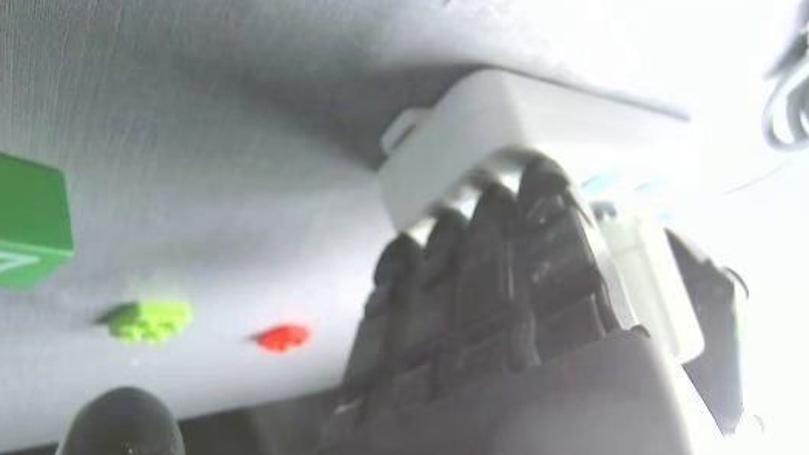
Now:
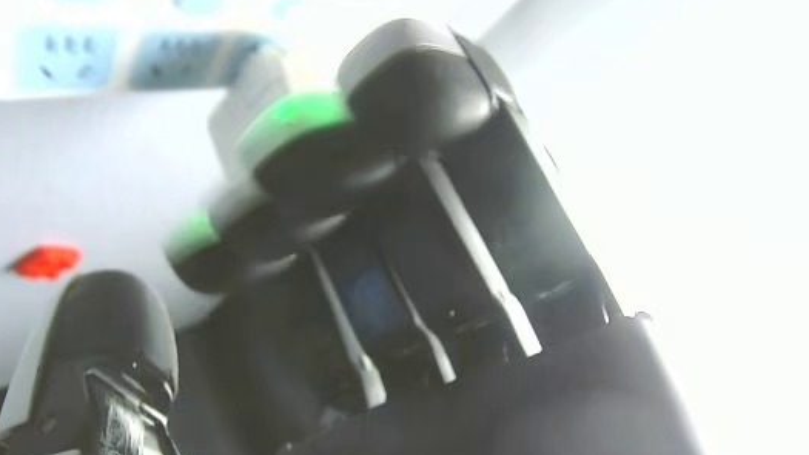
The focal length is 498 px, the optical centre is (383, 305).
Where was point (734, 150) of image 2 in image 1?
out of view
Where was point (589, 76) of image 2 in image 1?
[798, 233]
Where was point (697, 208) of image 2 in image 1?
out of view
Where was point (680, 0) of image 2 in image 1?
out of view
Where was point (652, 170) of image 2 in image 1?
out of view
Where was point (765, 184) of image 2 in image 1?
out of view
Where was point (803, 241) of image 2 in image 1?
out of view
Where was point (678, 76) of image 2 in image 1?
out of view
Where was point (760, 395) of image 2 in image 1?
out of view
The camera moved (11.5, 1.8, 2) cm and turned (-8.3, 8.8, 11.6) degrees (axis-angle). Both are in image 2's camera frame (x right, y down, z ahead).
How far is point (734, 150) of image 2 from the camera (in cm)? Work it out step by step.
In image 1: out of view, so can't triangulate
Depth by eye ≈ 57.7 cm
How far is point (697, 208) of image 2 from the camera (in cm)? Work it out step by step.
In image 1: out of view, so can't triangulate
Depth by eye ≈ 63.7 cm
